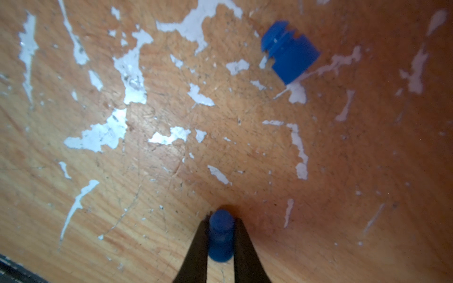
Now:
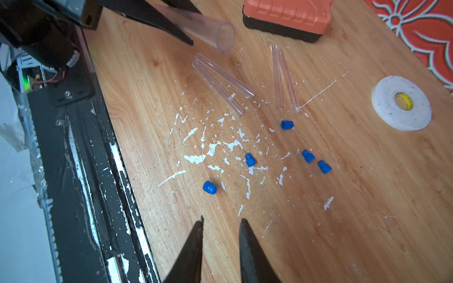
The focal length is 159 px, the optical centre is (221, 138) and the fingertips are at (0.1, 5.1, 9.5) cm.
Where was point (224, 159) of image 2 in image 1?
[190, 92]
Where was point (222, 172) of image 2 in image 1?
[202, 139]
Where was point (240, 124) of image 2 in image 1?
out of view
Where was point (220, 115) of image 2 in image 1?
out of view
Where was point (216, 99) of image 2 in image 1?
out of view
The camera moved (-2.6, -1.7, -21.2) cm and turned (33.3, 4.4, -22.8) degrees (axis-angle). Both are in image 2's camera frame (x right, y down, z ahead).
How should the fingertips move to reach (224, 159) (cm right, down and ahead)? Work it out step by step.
In image 1: (190, 92)
Lens distortion: small
With the camera's turn undone = (190, 92) rotated by (-33.3, -4.4, 22.8) degrees = (179, 173)
Disparity in x = 179 − 224 = -45 px
Pixels from centre = 179 − 221 = -42 px
Depth = (focal length × move right − pixels from centre × move ahead) / disparity = (159 × (-2.6) − (-42) × (-21.2)) / (-45) = (-413.4 − 890.4) / (-45) = -1303.8 / (-45) = 29.0 cm
Right of the camera ≈ 0.5 cm
Down from the camera ≈ 3.6 cm
From the fingertips = (right, down, depth) − fingertips = (0.5, 3.6, 29.0) − (0.1, 5.1, 9.5) = (0.4, -1.5, 19.5) cm
Between the fingers? no
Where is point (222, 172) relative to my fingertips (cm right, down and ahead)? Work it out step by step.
In image 1: (202, 139)
Lens distortion: small
With the camera's turn undone = (202, 139) rotated by (-33.3, -4.4, 22.8) degrees = (165, 229)
Disparity in x = 165 − 222 = -57 px
Pixels from centre = 165 − 221 = -56 px
Depth = (focal length × move right − pixels from centre × move ahead) / disparity = (159 × (-2.6) − (-56) × (-21.2)) / (-57) = (-413.4 − 1187.2) / (-57) = -1600.6 / (-57) = 28.1 cm
Right of the camera ≈ 0.2 cm
Down from the camera ≈ 5.7 cm
From the fingertips = (right, down, depth) − fingertips = (0.2, 5.7, 28.1) − (0.1, 5.1, 9.5) = (0.1, 0.6, 18.6) cm
Between the fingers? no
